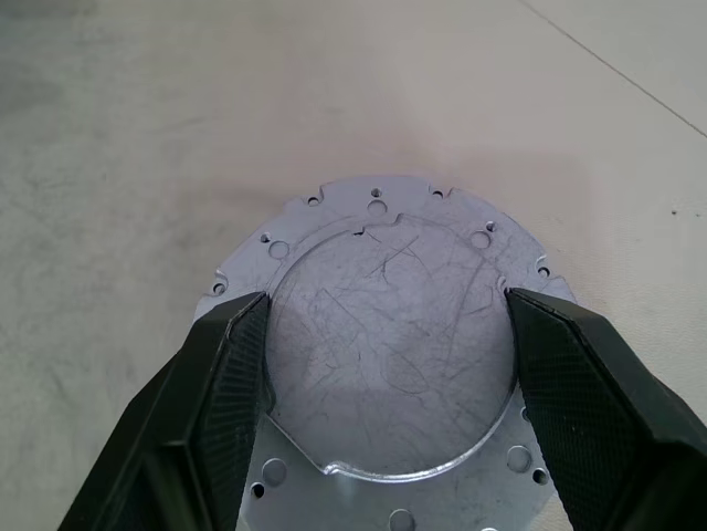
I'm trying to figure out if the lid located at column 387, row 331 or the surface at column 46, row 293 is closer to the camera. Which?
the lid located at column 387, row 331
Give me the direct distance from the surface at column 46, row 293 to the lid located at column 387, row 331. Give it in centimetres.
The distance is about 12.6 centimetres.
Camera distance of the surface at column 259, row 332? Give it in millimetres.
The depth is 90 millimetres.
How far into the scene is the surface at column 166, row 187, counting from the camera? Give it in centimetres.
The surface at column 166, row 187 sits about 16.4 centimetres away.
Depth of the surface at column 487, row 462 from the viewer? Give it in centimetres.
Roughly 8.8 centimetres from the viewpoint.
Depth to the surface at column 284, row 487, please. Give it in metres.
It's about 0.085 metres away.
